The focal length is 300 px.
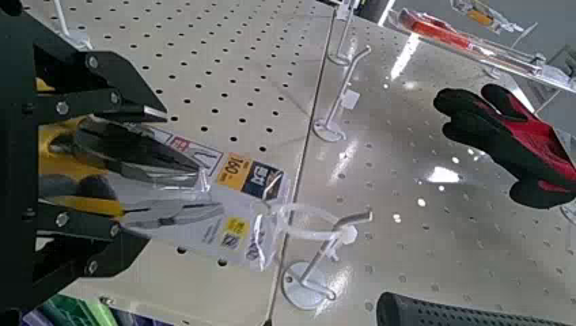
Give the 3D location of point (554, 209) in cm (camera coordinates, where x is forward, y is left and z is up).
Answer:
(35.0, -31.9, -5.4)

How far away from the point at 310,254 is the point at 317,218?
0.034 m

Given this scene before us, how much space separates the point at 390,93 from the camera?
0.420 metres

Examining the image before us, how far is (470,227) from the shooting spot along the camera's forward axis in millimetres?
289

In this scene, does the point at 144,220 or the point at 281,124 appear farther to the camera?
the point at 281,124

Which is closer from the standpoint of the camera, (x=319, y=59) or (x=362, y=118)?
(x=362, y=118)

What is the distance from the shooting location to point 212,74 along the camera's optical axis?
13.08 inches

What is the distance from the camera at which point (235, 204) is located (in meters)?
0.144

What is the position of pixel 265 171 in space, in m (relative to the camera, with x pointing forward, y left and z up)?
(0.161, 0.013, -0.004)

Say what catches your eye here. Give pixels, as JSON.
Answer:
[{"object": "yellow pliers", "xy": [97, 207]}]

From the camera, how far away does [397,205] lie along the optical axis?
0.922 ft

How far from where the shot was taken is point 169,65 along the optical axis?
320 millimetres

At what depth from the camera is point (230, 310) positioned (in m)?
0.184

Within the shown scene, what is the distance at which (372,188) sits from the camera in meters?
0.287

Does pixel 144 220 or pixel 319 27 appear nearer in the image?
pixel 144 220

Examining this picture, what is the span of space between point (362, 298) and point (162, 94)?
0.255 meters

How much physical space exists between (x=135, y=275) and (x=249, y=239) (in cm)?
9.4

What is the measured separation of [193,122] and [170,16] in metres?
0.204
